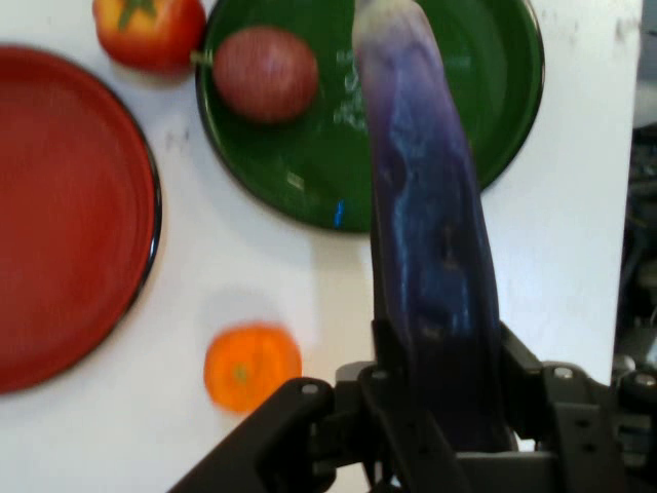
Prompt: is the round speckled red fruit @ (265, 74) thinner than 12 cm across
Response: Yes.

Prompt: How far is it from the green plate @ (304, 166) over to the round speckled red fruit @ (265, 74)? Reply in plain English.
Response: Roughly 7.2 cm in a straight line.

Prompt: What distance separates the green plate @ (304, 166) from the camera? Reply in plain English.
Response: Depth: 43.1 cm.

Prompt: Give me the depth of the round speckled red fruit @ (265, 74). Reply in plain English.
Response: Roughly 38.4 cm.

